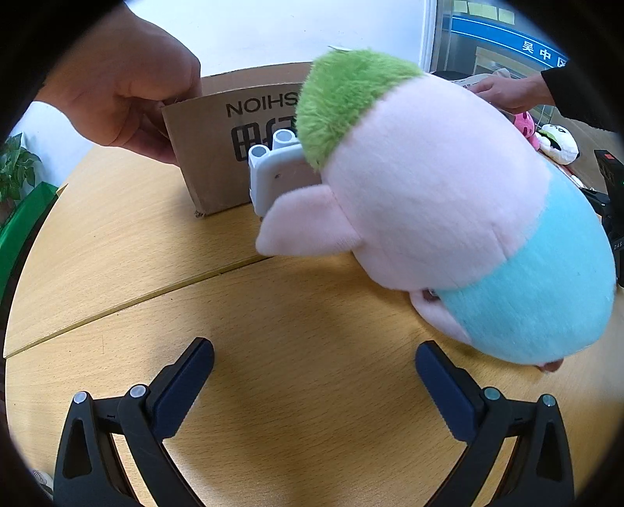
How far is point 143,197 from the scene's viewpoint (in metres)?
0.21

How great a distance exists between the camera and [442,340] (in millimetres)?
144

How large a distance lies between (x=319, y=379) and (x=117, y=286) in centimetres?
17.9

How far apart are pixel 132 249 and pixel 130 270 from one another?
0.02m

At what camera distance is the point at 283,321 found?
0.490 feet

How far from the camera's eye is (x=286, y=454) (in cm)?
10.6

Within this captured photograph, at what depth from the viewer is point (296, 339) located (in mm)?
144

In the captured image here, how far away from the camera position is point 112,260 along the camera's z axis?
0.17 metres

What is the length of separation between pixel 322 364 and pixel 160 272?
0.14m

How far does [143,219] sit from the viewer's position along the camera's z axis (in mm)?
194

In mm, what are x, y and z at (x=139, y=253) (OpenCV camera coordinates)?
(-154, -13, 171)

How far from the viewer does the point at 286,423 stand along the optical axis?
117 mm

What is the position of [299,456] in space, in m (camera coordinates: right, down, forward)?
(-0.008, 0.107, 0.106)

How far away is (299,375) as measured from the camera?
0.435 ft

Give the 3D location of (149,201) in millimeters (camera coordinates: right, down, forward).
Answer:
(-177, -73, 209)
